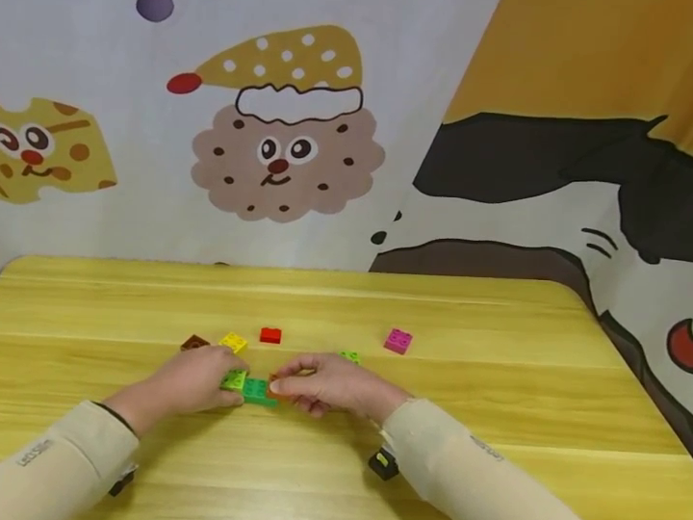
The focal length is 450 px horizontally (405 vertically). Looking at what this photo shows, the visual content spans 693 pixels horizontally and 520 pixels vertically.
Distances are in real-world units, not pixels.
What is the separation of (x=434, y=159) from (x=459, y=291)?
0.295m

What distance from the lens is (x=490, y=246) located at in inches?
34.11

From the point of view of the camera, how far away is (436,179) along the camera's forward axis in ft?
2.336

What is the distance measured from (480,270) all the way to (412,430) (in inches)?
19.27

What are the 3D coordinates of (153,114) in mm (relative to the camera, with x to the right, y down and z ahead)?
(-241, -204, 544)

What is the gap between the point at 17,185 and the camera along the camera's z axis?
1.948ft

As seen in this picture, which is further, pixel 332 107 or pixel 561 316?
pixel 561 316

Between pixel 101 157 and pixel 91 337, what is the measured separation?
11.47 inches

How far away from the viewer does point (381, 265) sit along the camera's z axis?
86.1 cm

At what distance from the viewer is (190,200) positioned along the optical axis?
0.657 m

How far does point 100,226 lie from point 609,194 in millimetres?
820

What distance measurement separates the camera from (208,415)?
54.6cm

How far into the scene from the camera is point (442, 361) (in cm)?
72.3

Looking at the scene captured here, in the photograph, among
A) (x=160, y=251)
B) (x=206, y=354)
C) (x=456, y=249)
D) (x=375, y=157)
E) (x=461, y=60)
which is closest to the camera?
(x=206, y=354)

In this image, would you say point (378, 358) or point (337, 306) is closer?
point (378, 358)

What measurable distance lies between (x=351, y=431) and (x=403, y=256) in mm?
383

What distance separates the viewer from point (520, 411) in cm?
66.7

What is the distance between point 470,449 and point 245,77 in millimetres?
499

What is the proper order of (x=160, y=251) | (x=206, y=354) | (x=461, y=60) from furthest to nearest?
1. (x=160, y=251)
2. (x=461, y=60)
3. (x=206, y=354)

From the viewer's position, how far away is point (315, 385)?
1.716 feet

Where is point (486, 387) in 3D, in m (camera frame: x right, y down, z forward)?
(0.197, 0.205, 0.697)

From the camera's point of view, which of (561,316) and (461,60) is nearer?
(461,60)

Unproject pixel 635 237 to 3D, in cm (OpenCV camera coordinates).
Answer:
(39.9, -3.1, 75.5)
